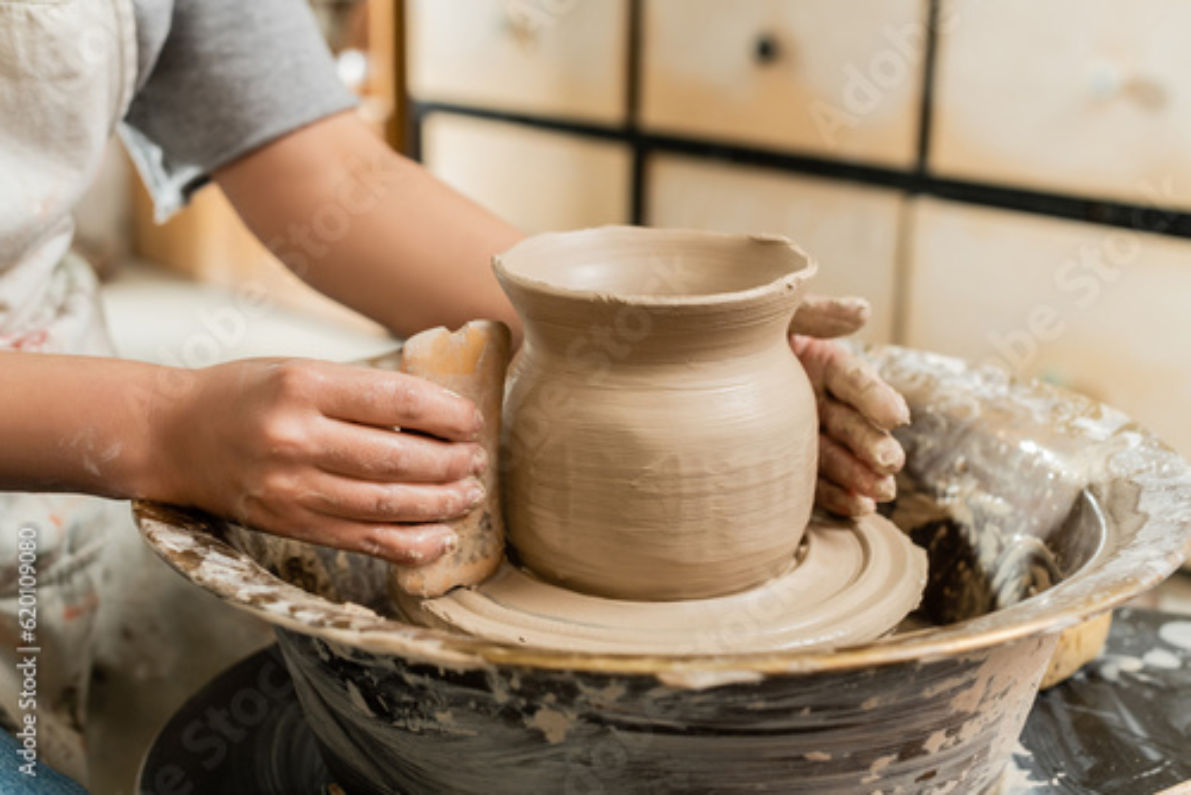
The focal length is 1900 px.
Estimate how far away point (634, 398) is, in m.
0.911
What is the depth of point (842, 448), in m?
1.022
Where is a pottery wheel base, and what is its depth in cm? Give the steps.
Pixel: (732, 624)
Edges: (413, 620), (923, 581)
Span in the image = √((923 - 413)² + (620 - 581)²) = 511 px
Actual span ≈ 25.1 cm
Depth = focal length · actual span / span in the image = 1900 · 25.1 / 511 = 93.3 cm
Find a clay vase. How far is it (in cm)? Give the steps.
Pixel: (656, 412)
Edges: (651, 232), (665, 598)
Span in the image = √((665 - 651)² + (598 - 232)²) = 366 px
Actual span ≈ 17.8 cm
Depth = focal length · actual span / span in the image = 1900 · 17.8 / 366 = 92.4 cm
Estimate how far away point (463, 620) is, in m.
0.921
